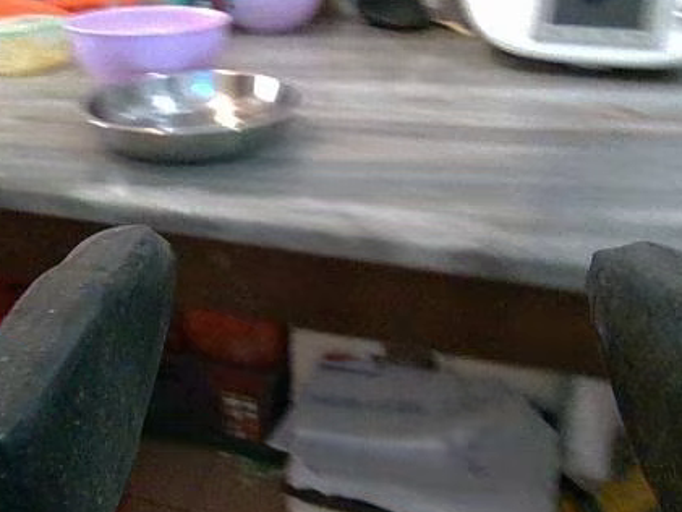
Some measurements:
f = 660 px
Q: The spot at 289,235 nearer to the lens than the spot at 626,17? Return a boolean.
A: true
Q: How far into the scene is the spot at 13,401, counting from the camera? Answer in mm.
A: 59 millimeters or so.
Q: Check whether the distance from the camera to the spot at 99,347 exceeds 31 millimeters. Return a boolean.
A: true
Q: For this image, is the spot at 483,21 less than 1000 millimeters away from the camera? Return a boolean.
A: true
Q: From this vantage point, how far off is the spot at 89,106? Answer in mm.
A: Maybe 438 millimeters.
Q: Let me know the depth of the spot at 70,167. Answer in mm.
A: 417 millimeters, roughly.
